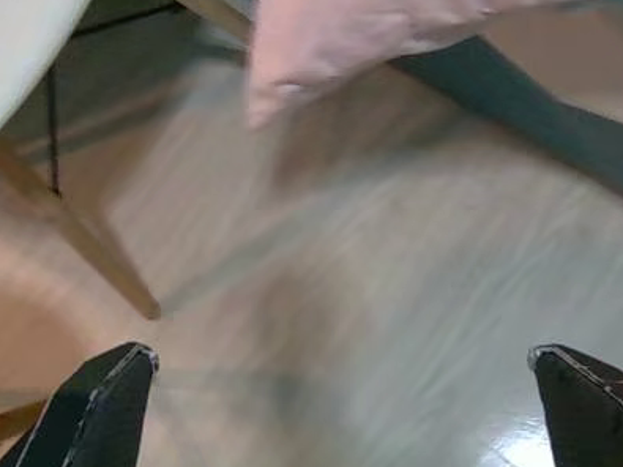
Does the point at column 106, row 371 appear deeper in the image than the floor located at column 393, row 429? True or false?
false
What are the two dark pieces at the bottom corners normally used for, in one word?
Gripping
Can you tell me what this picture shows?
It is a blurry view of a smooth, shiny floor with wooden legs on the left, a piece of pink fabric and a dark grey-blue strip at the top, and two dark gripper fingers at the bottom corners.
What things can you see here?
Floor, wooden legs, pink fabric, gripper fingers
